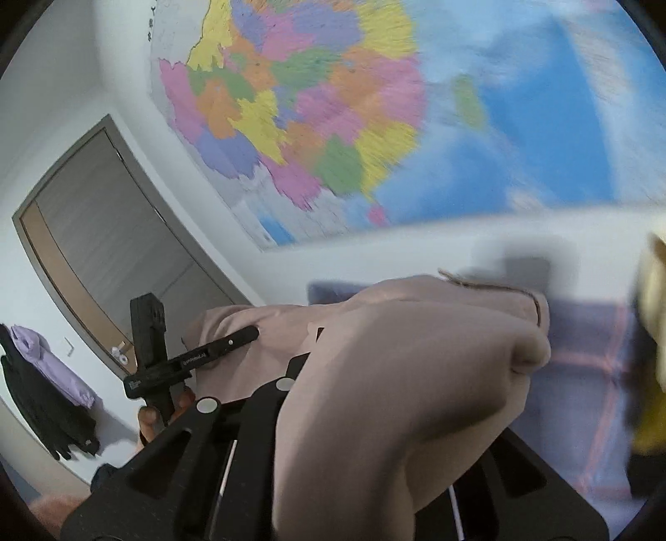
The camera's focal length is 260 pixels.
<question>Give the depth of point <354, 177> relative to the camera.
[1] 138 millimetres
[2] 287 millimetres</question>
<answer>2</answer>
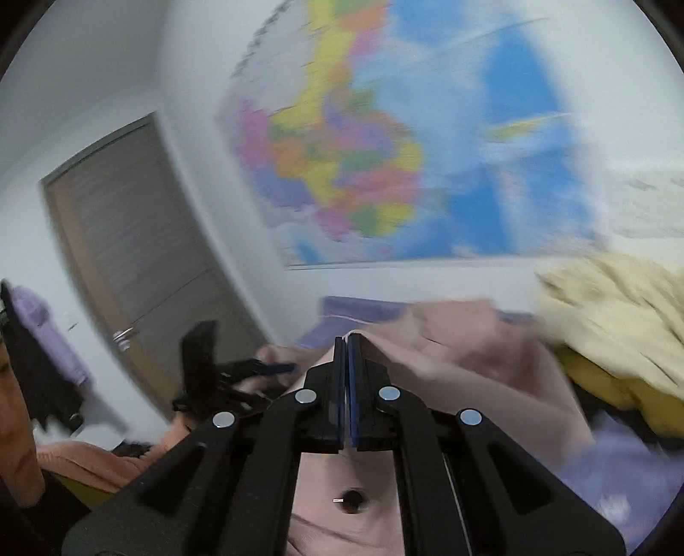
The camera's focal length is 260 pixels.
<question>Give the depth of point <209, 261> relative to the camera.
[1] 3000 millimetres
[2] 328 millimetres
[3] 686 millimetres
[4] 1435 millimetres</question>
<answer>4</answer>
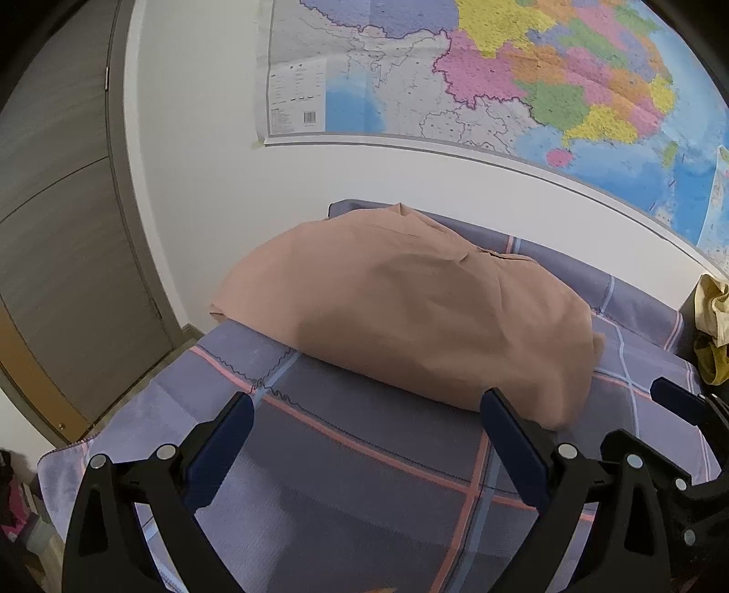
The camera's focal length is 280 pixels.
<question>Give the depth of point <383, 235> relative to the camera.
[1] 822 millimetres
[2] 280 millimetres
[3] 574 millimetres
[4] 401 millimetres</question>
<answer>2</answer>
